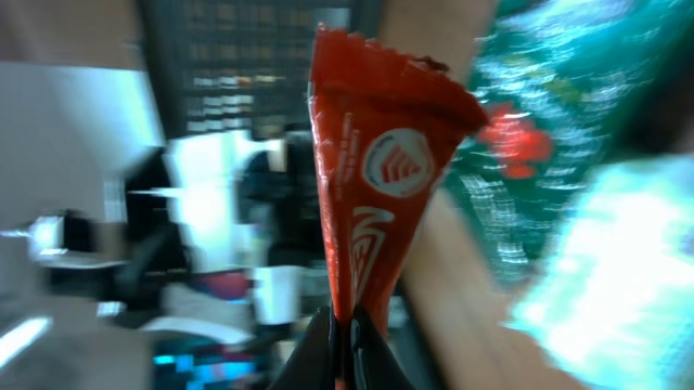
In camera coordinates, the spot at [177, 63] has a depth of 39 centimeters.
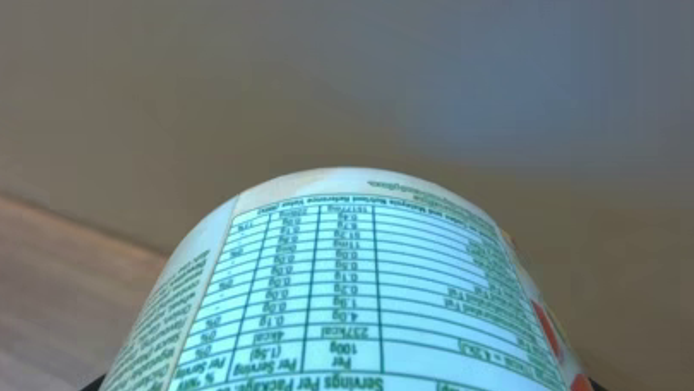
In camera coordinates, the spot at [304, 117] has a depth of 24 centimeters.
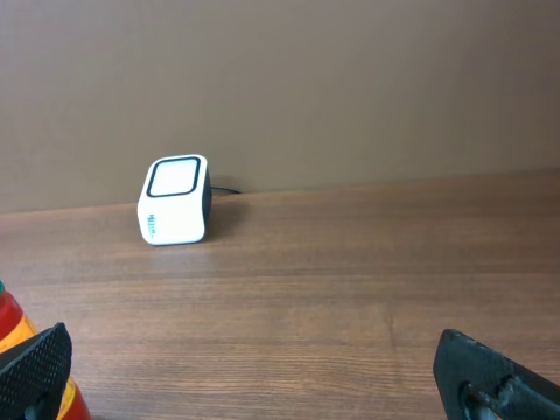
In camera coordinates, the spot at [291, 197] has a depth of 61 centimeters.
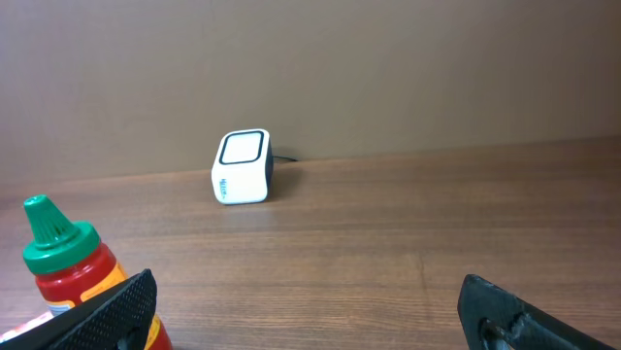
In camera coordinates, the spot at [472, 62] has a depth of 53 centimeters.
